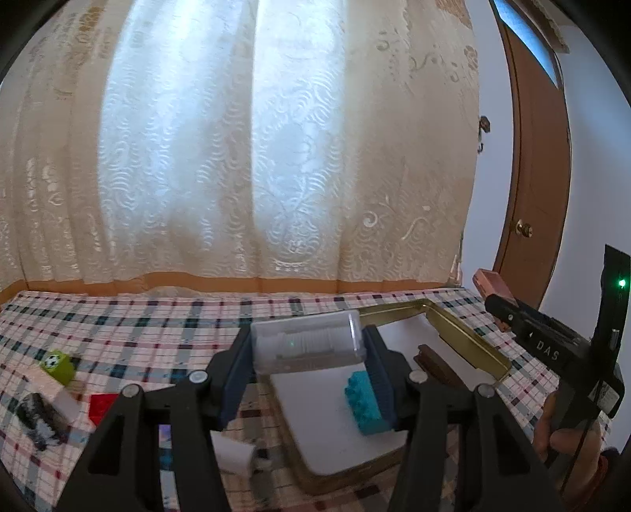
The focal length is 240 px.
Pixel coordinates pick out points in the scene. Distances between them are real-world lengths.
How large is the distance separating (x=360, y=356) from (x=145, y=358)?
0.912ft

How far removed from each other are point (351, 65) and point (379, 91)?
2.70 inches

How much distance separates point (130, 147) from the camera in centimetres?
26.5

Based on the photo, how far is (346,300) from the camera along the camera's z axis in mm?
449

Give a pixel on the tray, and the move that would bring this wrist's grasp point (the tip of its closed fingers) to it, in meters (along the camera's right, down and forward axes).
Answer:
(465,335), offset (0.236, 0.064, 0.166)

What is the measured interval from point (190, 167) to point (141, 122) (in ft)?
0.42

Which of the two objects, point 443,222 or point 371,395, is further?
point 443,222

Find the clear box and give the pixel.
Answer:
[308, 345]

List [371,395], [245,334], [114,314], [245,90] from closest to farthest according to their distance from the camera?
1. [245,334]
2. [371,395]
3. [245,90]
4. [114,314]

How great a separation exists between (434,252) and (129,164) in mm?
617

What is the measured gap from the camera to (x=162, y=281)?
38.7cm

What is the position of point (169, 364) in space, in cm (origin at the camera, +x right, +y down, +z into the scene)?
(-17.1, 11.8, 24.5)

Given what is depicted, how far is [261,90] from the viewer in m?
0.29

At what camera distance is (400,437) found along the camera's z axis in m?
0.18

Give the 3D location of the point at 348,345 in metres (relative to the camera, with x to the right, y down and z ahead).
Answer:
(0.019, 0.036, 0.109)

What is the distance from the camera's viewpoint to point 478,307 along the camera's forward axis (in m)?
0.47

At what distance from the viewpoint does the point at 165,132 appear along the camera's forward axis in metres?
0.30

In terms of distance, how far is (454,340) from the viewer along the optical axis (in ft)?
1.04

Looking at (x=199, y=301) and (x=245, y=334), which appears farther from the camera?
(x=199, y=301)
